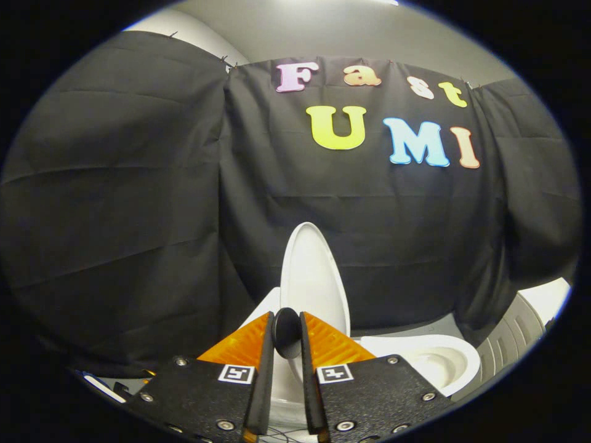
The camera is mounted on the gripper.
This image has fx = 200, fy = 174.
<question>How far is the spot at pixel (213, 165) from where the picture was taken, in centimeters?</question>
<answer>92.7 centimeters.</answer>
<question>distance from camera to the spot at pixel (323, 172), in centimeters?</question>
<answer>95.6 centimeters.</answer>
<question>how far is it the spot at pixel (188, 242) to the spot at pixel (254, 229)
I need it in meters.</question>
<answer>0.343 meters.</answer>
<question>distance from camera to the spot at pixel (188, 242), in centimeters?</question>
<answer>77.9 centimeters.</answer>
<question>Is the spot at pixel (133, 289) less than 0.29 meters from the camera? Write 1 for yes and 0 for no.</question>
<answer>0</answer>
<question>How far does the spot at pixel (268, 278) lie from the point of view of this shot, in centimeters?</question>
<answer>104.7 centimeters.</answer>
